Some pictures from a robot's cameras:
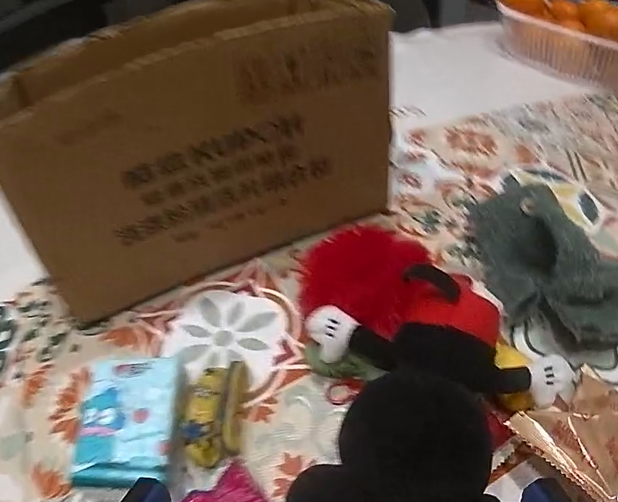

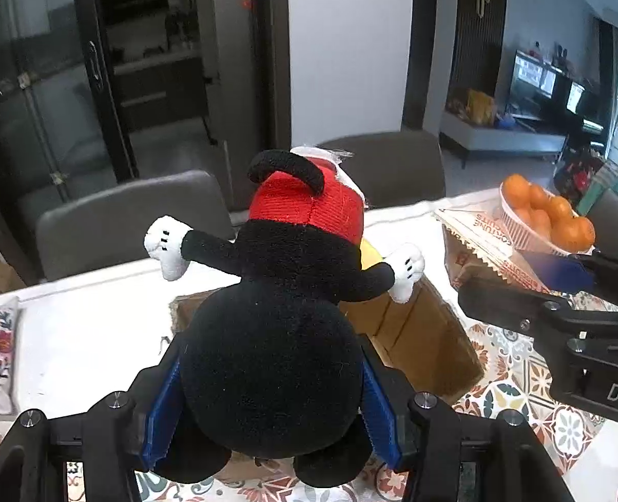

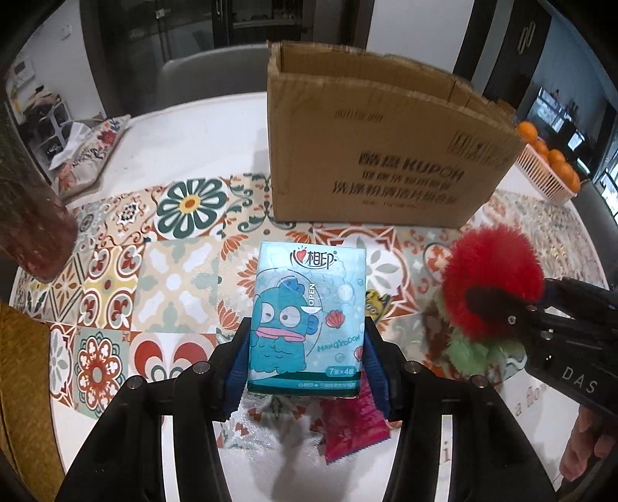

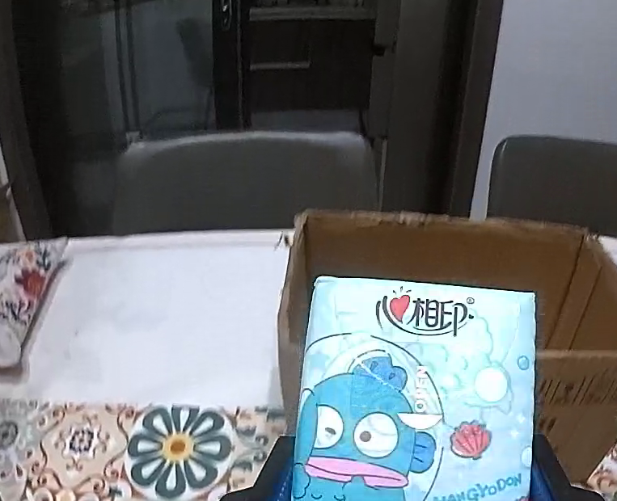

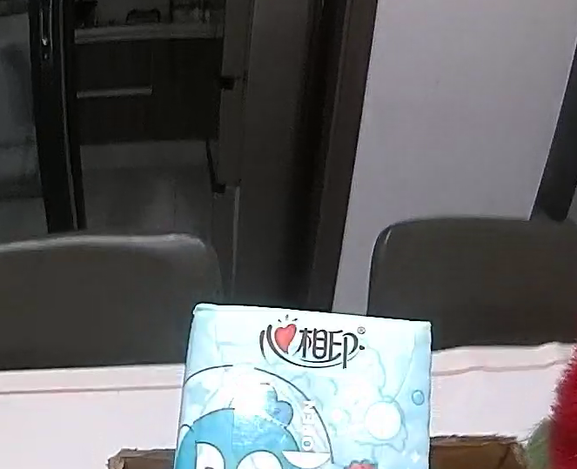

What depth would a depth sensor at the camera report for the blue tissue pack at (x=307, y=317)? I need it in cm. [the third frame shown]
10.0 cm
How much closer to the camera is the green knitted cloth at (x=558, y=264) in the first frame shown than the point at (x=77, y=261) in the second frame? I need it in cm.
22.9 cm
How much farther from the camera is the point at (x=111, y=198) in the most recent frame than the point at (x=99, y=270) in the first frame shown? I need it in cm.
239.8 cm
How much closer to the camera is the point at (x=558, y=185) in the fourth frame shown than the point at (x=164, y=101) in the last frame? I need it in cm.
241.1 cm
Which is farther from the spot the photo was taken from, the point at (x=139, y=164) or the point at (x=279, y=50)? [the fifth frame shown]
the point at (x=139, y=164)
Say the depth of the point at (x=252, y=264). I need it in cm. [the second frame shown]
10.0 cm
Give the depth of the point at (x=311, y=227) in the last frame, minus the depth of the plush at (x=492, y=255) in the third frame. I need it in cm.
141.8 cm
